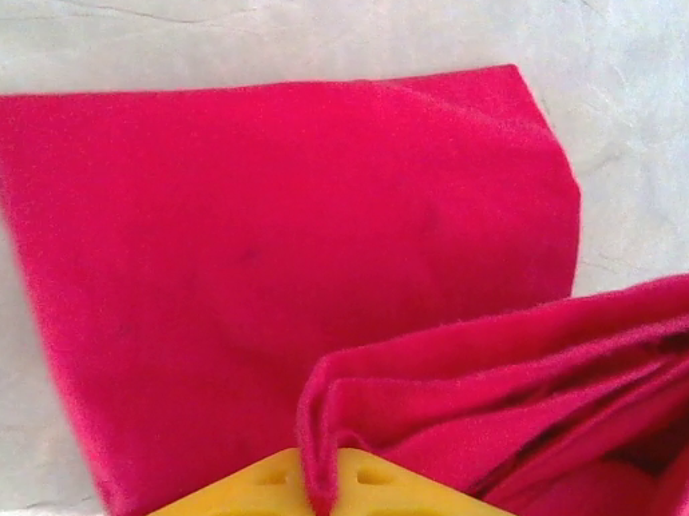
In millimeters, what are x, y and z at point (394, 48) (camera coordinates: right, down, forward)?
(20, -85, 218)

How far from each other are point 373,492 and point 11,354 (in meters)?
0.137

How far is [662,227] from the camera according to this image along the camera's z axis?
0.337 m

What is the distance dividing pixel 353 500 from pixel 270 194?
0.134m

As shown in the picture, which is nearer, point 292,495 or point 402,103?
point 292,495

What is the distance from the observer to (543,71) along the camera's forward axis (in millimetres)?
265

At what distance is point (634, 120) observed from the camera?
1.012ft

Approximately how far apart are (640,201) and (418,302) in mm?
183

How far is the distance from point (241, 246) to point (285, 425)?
0.067m

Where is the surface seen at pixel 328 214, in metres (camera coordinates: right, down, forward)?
(-0.006, -0.016, 0.200)

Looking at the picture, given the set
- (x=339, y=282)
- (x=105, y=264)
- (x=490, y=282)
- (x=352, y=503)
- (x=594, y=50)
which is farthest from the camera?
(x=594, y=50)

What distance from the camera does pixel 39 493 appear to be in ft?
0.539

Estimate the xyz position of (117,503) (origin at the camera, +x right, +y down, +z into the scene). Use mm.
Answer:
(-76, 82, 167)

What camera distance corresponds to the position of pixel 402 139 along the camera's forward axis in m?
0.215

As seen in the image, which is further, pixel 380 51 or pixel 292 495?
pixel 380 51

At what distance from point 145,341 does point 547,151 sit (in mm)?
204

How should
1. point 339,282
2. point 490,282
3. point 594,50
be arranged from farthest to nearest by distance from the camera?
point 594,50 > point 490,282 > point 339,282

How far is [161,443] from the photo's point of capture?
170 millimetres

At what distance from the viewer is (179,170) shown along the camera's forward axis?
0.173m

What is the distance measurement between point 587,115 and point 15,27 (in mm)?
263

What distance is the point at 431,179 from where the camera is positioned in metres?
0.222

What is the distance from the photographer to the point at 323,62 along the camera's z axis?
0.662 feet

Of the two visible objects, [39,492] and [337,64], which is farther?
[337,64]
